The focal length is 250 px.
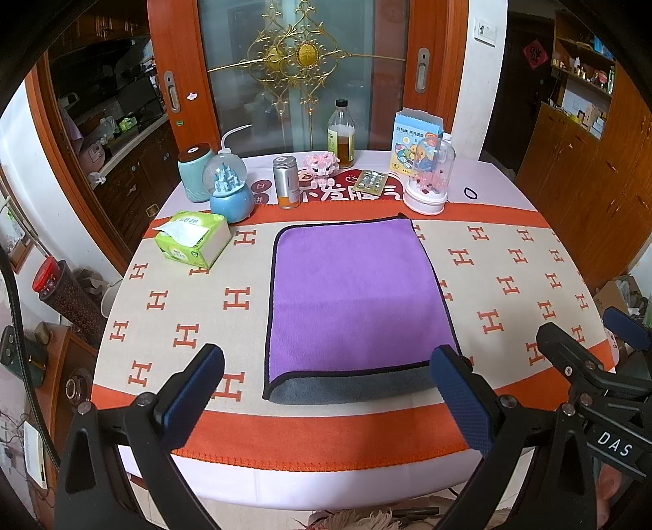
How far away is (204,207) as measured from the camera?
57.6 centimetres

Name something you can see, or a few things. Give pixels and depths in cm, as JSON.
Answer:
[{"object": "towel", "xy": [355, 294], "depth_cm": 40.5}]

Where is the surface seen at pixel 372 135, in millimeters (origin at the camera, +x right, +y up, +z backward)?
(168, 492, -768)

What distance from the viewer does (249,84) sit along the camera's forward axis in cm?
58.0

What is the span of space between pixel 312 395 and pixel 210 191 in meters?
0.45

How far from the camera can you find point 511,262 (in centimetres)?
44.8

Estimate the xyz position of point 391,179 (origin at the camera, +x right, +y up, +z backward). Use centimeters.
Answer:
(18.3, 26.1, -63.1)

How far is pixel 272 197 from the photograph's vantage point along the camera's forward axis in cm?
58.4

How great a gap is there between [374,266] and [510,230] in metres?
0.41

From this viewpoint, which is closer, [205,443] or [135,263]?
[205,443]

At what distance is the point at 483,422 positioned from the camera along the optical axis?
0.06 m

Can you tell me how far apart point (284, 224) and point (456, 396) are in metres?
0.48

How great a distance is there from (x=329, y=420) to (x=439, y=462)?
6.60 inches

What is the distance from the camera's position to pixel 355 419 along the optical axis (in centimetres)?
29.0

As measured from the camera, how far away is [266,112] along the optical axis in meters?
0.68

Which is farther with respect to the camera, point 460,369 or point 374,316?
point 374,316

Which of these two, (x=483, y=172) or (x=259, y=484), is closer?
(x=259, y=484)

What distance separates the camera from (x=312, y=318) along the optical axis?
380mm
